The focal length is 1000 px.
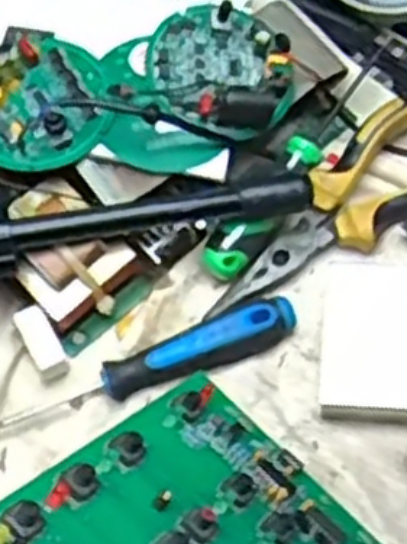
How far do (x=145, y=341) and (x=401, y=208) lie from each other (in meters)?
0.139

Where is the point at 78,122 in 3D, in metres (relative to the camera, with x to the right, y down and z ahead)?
(-0.057, -0.068, 0.467)

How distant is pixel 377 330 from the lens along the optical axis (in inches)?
17.74

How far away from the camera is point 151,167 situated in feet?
1.550

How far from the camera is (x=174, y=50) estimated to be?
48.2 centimetres

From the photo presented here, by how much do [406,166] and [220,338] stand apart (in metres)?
0.135

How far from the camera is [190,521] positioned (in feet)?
1.209

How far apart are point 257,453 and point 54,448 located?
0.320 feet

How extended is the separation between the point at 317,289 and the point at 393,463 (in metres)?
0.088

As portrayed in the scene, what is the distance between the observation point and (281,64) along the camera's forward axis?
0.482m

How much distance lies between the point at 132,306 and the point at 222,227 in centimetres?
6.0

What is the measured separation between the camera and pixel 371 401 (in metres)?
0.437

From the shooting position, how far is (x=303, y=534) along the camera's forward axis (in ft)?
1.309

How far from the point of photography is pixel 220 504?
1.277 ft

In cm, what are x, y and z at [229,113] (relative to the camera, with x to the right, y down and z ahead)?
(1.2, -7.3, 46.9)

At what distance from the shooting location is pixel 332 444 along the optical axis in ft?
1.463

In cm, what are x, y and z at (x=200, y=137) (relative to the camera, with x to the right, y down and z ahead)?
(-0.1, -6.3, 47.0)
